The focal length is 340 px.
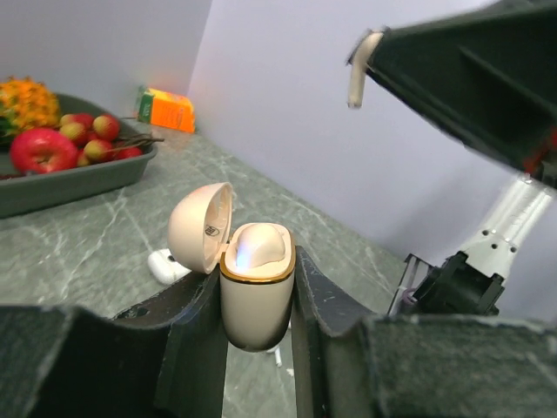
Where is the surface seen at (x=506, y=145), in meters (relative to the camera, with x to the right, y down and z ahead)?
(0.096, -0.027, 0.141)

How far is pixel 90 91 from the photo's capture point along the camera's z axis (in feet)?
2.404

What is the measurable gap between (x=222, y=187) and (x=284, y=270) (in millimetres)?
40

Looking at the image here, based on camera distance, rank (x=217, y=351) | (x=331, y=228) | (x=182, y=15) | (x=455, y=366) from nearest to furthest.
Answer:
(x=455, y=366) < (x=217, y=351) < (x=331, y=228) < (x=182, y=15)

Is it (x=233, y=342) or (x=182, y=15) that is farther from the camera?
(x=182, y=15)

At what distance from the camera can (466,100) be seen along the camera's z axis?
0.446 feet

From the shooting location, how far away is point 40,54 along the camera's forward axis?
62.1 cm

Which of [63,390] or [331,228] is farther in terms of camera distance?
[331,228]

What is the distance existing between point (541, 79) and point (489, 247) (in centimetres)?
33.7

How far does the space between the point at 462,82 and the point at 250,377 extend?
0.332m

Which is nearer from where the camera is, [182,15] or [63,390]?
[63,390]

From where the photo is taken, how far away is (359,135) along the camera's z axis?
29.09 inches

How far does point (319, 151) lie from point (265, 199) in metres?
0.183

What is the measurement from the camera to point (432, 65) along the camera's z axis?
132 millimetres

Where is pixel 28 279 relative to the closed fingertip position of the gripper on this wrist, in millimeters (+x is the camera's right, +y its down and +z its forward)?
(-256, 54, 205)

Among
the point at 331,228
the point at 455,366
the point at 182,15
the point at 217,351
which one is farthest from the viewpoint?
the point at 182,15

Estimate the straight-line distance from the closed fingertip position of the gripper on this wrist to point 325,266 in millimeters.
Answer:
456

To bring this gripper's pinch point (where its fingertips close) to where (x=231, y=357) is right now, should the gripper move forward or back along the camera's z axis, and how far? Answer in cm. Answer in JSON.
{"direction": "forward", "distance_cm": 21.8}

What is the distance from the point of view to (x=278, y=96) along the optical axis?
808mm

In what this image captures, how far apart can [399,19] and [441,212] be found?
0.387 meters

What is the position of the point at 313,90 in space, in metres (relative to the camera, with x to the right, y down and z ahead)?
(0.081, -0.271, 0.762)

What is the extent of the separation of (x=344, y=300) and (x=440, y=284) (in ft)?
1.264

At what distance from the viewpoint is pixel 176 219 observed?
3.88 inches

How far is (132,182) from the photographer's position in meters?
0.571

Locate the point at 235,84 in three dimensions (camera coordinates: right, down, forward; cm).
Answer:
(-10.6, -31.8, 85.5)

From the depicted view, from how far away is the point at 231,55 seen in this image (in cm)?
84.2

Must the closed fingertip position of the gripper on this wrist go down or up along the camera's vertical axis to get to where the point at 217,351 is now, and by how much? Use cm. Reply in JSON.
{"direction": "down", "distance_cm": 2.5}
